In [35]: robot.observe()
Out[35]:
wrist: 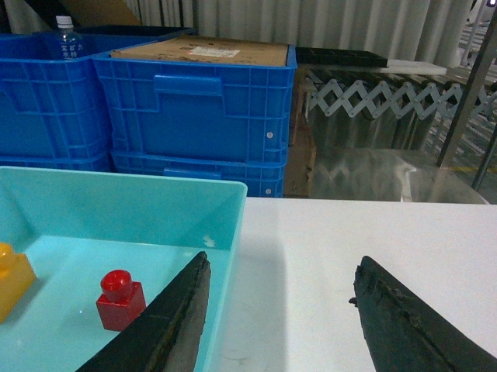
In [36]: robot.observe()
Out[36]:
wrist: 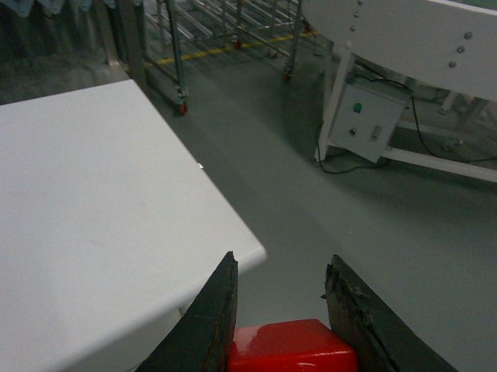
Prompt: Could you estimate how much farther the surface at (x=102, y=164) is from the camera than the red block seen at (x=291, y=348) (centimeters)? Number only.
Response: 38.5

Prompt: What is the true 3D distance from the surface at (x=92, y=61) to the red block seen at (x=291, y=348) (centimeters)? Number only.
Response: 153.2

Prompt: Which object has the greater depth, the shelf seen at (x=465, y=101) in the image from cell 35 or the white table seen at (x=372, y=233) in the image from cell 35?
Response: shelf

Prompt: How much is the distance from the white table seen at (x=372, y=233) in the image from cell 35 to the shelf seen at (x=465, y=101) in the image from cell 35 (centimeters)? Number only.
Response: 95.1

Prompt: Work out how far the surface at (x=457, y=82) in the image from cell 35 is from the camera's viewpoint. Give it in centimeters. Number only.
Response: 133.9

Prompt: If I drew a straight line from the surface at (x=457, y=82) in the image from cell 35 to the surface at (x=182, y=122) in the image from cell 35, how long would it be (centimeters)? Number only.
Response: 135.1

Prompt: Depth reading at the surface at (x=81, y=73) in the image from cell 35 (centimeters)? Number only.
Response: 47.5

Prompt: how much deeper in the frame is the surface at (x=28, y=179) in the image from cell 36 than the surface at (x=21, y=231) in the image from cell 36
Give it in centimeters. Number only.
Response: 6.3

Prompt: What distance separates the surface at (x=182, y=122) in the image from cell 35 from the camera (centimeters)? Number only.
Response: 51.6

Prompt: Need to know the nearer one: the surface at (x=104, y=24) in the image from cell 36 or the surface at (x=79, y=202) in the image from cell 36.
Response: surface at (x=79, y=202) in the image from cell 36

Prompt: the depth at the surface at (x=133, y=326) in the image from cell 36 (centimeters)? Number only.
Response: 30.0

